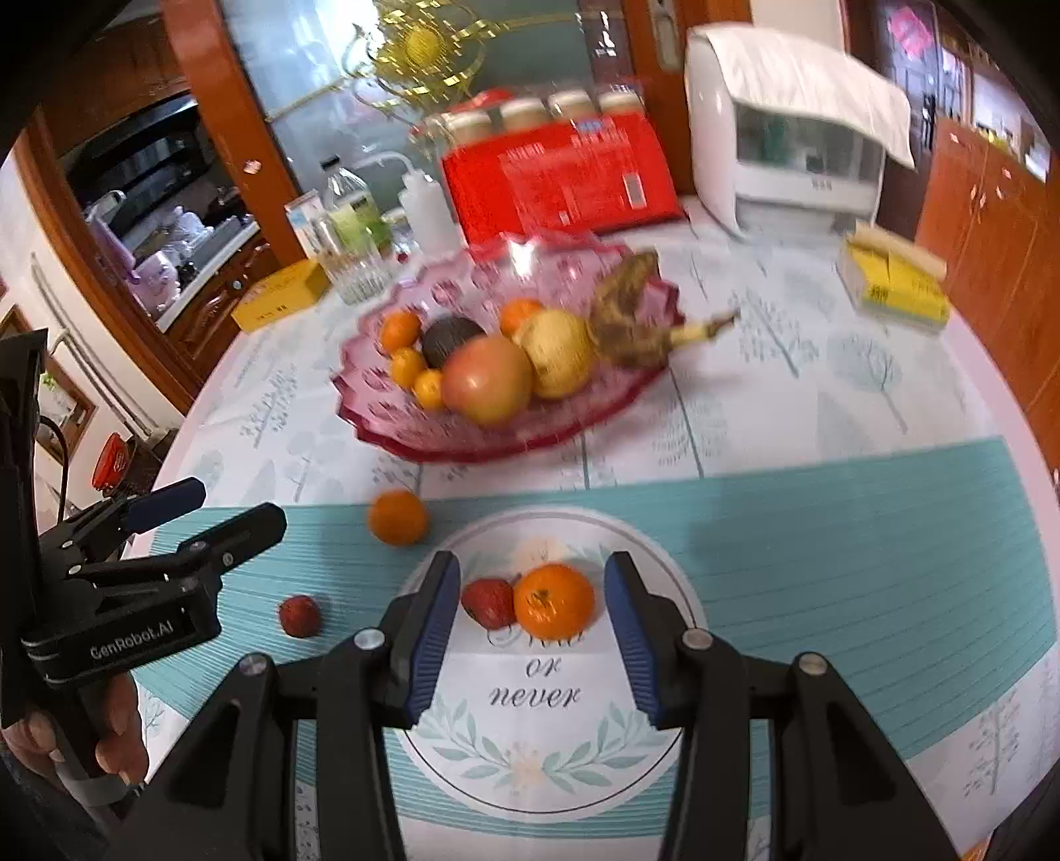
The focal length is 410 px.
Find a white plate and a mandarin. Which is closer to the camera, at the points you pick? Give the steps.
White plate: at (530, 762), depth ≈ 18.2 cm
Mandarin: at (554, 600), depth ≈ 20.2 cm
Comparison: 18.2 < 20.2
Closer: white plate
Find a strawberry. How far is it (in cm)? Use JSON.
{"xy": [489, 603], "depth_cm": 21.3}
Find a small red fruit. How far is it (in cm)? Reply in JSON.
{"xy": [300, 616], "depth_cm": 23.3}
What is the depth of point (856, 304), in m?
0.318
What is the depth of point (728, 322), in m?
0.187
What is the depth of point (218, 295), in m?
1.122
